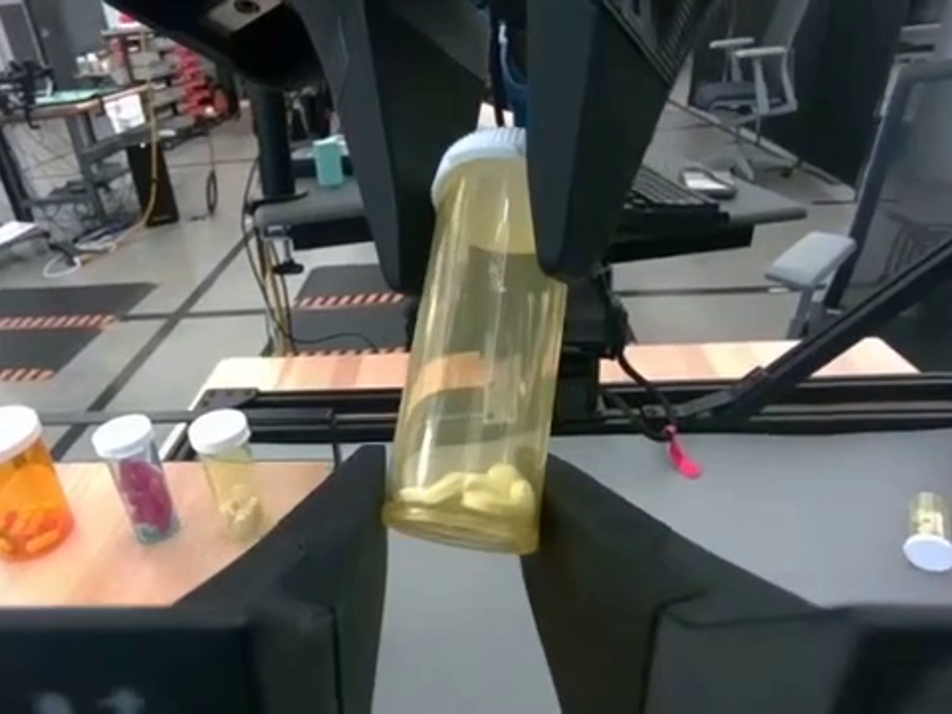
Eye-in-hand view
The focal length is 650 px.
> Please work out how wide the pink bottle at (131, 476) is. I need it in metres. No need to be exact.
about 0.02 m
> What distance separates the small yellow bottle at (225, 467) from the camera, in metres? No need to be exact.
about 0.30 m
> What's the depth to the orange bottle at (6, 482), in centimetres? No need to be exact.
about 30 cm
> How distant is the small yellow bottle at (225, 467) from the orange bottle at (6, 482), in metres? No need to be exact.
about 0.10 m
